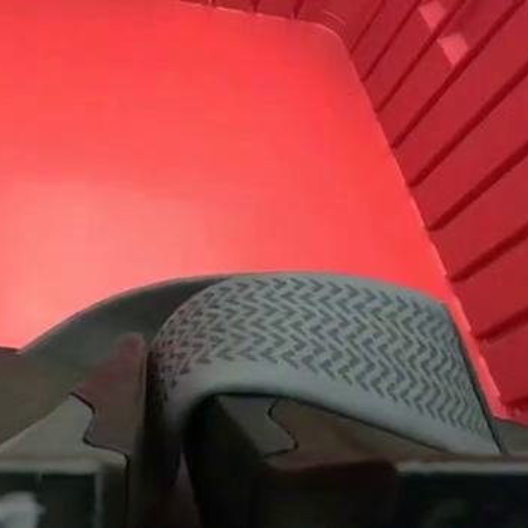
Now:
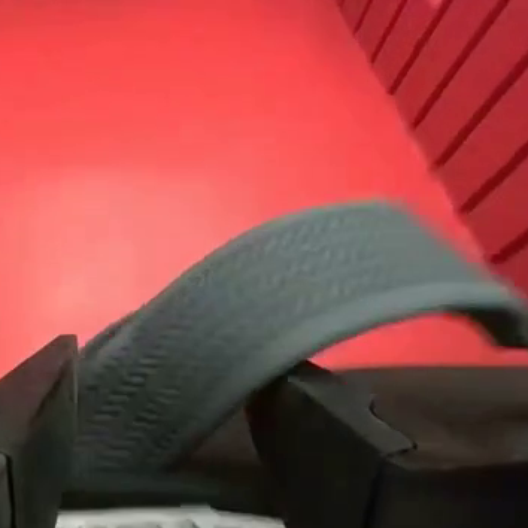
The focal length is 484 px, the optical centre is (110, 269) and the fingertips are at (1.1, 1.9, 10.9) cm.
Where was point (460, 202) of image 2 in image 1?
[453, 270]
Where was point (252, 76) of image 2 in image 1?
[256, 108]
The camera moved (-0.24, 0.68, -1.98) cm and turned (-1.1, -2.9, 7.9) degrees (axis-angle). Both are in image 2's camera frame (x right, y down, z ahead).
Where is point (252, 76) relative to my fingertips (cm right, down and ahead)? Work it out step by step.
Same point in image 1: (256, 108)
Lens distortion: small
Without the rotation = (256, 108) rotated by (1.1, 2.9, -7.9) degrees = (259, 74)
Parallax in x = 259 - 252 = 7 px, too small to triangulate
Depth ≈ 29.4 cm
Right of the camera = (x - centre x) * depth / focal length = (252 - 110) * 29.4 / 484 = 8.6 cm
Down from the camera = (y - centre y) * depth / focal length = (76 - 269) * 29.4 / 484 = -11.7 cm
From the fingertips = (right, down, depth) - fingertips = (8.6, -11.7, 29.4) - (1.1, 1.9, 10.9) = (7.5, -13.6, 18.5) cm
Between the fingers? no
